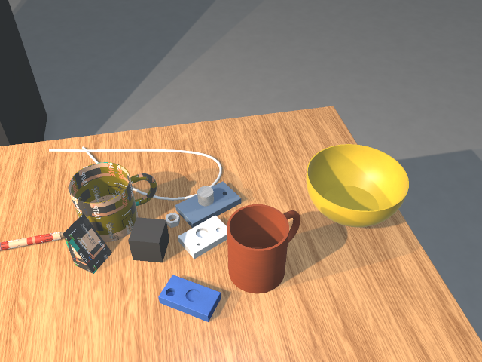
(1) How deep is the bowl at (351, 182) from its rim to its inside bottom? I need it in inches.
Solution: 2.4
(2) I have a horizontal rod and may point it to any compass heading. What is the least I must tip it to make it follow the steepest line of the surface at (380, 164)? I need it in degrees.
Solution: 78
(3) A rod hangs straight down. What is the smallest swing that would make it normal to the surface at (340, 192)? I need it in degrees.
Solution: 0
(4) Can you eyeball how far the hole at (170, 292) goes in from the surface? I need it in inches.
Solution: 0.3
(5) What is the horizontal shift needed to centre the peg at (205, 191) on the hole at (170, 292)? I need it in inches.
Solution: 6.7
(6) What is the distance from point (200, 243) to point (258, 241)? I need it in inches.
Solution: 3.2
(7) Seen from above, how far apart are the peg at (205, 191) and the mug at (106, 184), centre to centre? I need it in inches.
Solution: 5.7
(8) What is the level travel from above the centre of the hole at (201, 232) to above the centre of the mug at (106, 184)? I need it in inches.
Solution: 5.6
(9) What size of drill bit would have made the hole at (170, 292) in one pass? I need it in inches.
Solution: 0.5
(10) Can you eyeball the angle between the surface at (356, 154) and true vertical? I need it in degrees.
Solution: 9
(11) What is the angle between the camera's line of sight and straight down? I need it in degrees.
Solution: 47
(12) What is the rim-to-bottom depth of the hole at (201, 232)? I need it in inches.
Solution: 0.2
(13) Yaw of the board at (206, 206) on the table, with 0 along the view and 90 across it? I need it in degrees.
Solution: 53
